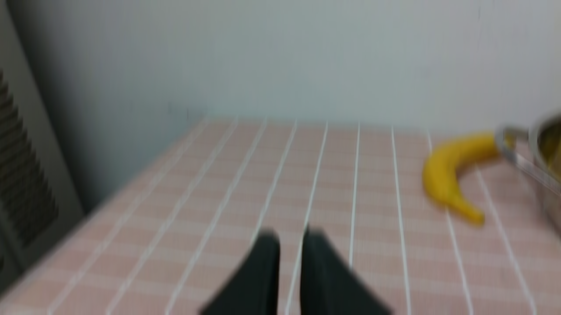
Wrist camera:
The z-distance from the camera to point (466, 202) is 15.4 inches.
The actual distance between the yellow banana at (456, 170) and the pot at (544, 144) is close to 3.4 inches.
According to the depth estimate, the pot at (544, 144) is 15.6 inches from the camera.
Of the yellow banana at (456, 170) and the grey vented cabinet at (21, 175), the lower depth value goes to the yellow banana.
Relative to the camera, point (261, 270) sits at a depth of 3.6 inches.
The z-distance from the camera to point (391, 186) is 17.4 inches.
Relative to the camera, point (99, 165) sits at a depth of 28.3 inches.
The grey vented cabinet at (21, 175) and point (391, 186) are 18.2 inches apart.
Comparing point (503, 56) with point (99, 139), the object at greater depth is point (99, 139).
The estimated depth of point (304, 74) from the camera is 21.2 inches.
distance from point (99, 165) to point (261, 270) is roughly 27.9 inches
